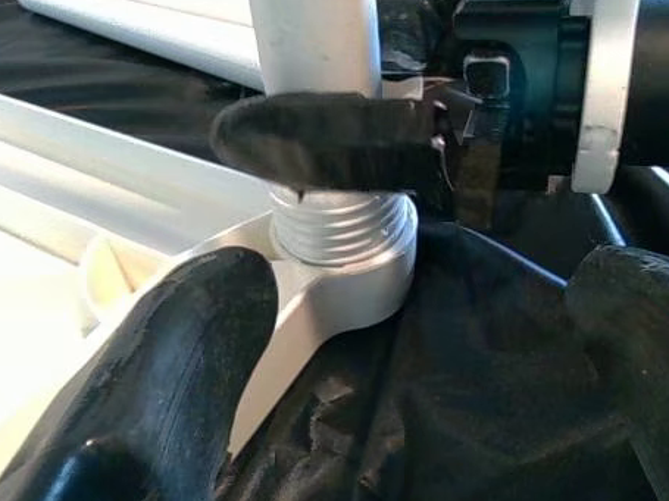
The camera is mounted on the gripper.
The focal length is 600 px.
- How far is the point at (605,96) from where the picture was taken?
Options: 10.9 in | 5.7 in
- 5.7 in
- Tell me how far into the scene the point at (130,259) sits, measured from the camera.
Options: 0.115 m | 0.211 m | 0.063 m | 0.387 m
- 0.211 m
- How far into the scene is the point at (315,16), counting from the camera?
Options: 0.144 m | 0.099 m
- 0.144 m
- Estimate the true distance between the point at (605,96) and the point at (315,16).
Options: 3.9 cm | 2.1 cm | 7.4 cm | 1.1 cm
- 7.4 cm
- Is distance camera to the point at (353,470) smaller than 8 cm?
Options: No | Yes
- No
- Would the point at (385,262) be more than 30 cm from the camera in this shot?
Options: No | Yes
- No
